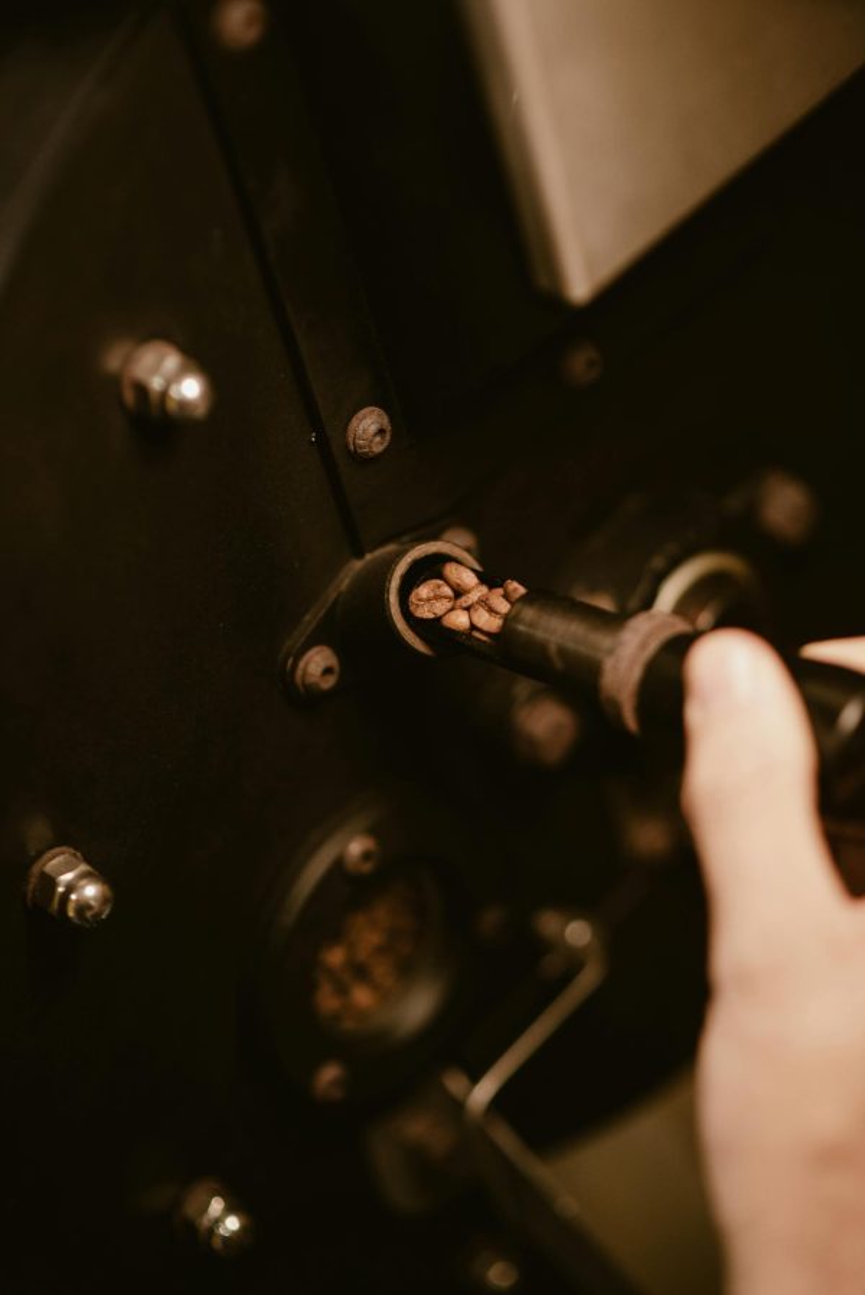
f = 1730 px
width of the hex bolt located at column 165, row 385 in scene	0.016 metres
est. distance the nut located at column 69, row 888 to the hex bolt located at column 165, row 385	0.107 metres
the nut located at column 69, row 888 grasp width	0.014 metres
